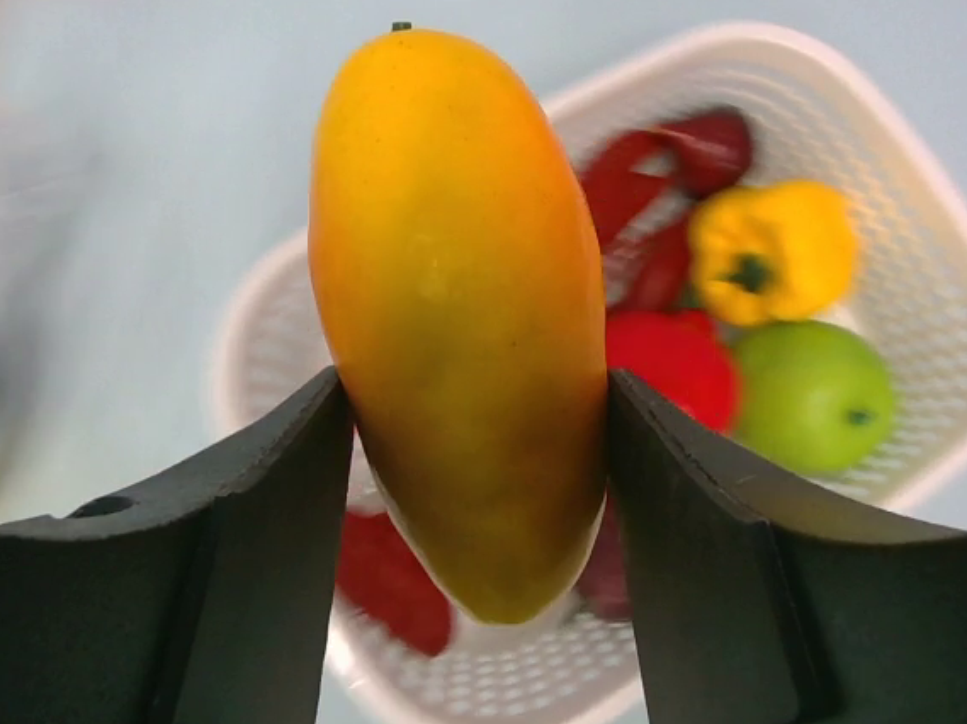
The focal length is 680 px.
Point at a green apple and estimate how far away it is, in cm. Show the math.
Pixel: (816, 386)
Edge pixels: (740, 401), (895, 395)
Apparent size = √((895 - 740)² + (401 - 395)²) = 155 px
Physical size ≈ 6.8 cm
Distance = focal length × physical size / apparent size = 680 × 6.8 / 155 = 29.8 cm
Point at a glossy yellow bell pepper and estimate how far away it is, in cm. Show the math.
Pixel: (774, 248)
Edge pixels: (692, 262), (857, 242)
Apparent size = √((857 - 692)² + (262 - 242)²) = 166 px
Physical size ≈ 7.8 cm
Distance = focal length × physical size / apparent size = 680 × 7.8 / 166 = 32.0 cm
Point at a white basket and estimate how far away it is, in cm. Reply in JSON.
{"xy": [933, 305], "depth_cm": 32.7}
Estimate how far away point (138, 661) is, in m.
0.064
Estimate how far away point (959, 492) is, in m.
0.394
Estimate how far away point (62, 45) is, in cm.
39.9
